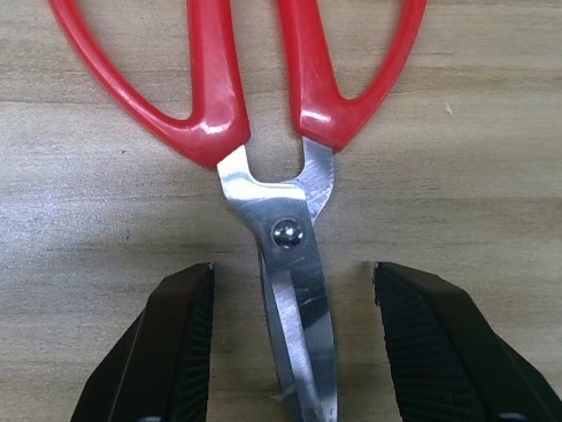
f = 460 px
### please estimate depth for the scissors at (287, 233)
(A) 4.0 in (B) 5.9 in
(A)

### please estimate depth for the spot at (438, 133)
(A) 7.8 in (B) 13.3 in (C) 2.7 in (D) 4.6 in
(D)

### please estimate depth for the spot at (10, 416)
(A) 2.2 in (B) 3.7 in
(B)

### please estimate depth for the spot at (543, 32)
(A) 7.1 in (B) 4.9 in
(B)

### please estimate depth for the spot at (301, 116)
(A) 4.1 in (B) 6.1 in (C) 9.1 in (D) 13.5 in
(A)

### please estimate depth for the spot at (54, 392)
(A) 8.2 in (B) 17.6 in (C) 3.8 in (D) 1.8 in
(C)

